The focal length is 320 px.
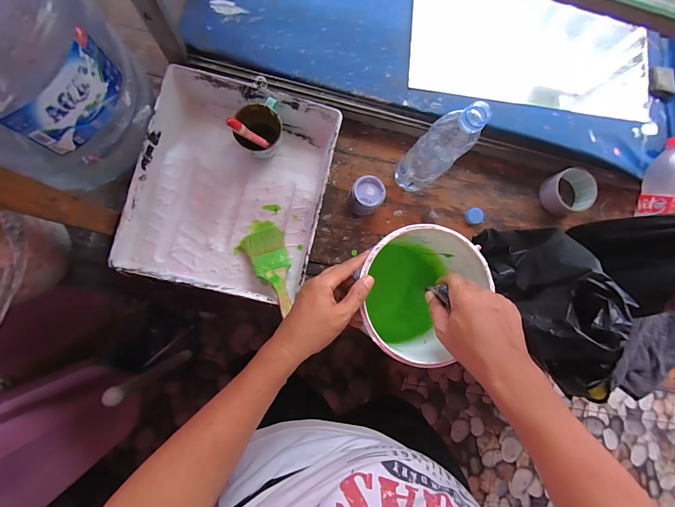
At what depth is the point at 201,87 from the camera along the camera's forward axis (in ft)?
1.80

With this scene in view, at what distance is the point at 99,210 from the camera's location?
44.7 centimetres

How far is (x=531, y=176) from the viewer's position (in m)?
0.67

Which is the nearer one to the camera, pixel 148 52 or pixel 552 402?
pixel 552 402

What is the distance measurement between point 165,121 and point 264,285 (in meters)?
0.32

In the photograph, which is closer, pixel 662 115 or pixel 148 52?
pixel 148 52

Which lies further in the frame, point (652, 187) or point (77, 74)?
point (652, 187)

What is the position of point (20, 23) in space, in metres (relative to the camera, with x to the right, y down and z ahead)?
(-0.295, -0.213, 0.301)

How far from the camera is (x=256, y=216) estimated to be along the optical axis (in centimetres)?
55.3

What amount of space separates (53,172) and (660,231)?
0.94m

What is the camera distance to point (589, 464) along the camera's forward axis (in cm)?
27.8

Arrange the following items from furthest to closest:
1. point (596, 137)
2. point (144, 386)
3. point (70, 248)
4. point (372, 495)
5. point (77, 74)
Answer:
point (144, 386)
point (596, 137)
point (70, 248)
point (77, 74)
point (372, 495)

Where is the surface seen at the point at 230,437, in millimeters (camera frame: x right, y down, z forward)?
(-108, 185, 327)

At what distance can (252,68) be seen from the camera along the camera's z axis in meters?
0.57

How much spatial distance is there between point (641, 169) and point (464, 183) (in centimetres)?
34.0

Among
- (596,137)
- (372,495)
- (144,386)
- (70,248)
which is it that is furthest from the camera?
(144,386)

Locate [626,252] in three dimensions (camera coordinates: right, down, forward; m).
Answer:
(0.486, -0.002, 0.546)

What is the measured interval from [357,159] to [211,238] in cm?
30.4

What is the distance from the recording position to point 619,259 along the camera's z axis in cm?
55.7

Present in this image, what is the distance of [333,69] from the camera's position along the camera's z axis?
23.31 inches

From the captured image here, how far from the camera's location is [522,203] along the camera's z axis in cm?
65.4

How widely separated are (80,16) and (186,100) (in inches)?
7.28

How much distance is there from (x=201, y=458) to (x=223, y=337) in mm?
968
